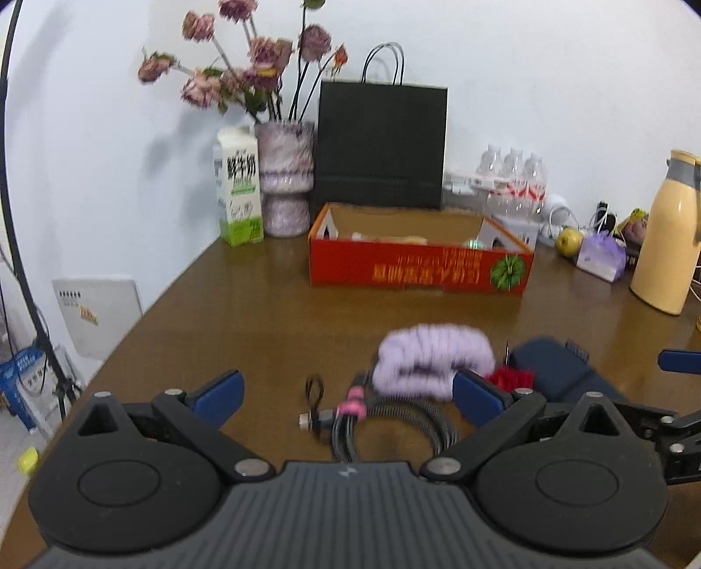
What's the distance from my viewpoint to the spot at (x=212, y=234)?
Options: 39.7 centimetres | 76.8 centimetres

76.8 centimetres

Compute the depth of the spot at (x=373, y=360) in camera coordinates.
Options: 68.5 centimetres | 14.3 centimetres | 31.3 centimetres

31.3 centimetres

how far apart the spot at (x=465, y=42) and the spot at (x=196, y=305)
Options: 78.4 centimetres | 154.9 centimetres | 39.7 centimetres | 20.1 centimetres

78.4 centimetres

how far away is the spot at (x=567, y=85) from the camera in this shot
Options: 58.3 centimetres | 30.7 centimetres | 16.2 centimetres | 110.8 centimetres

58.3 centimetres

Estimate the distance from the camera to the spot at (x=465, y=42).
Options: 37.8 centimetres | 56.2 centimetres

56.2 centimetres

how far is the spot at (x=212, y=234) from the spot at (x=323, y=186) in real life
Options: 14.4 centimetres | 21.9 centimetres | 51.2 centimetres | 33.5 centimetres

33.5 centimetres

What's the straight distance from the spot at (x=525, y=71) over to the spot at (x=373, y=360)?
Options: 43.9 centimetres | 78.4 centimetres

78.4 centimetres

